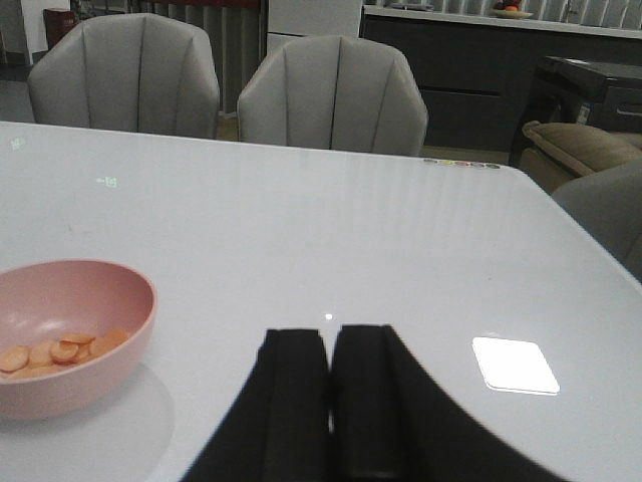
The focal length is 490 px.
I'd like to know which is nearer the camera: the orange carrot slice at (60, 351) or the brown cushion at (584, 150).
orange carrot slice
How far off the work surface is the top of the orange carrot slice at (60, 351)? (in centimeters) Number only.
1.9
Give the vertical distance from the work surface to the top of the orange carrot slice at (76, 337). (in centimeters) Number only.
1.7
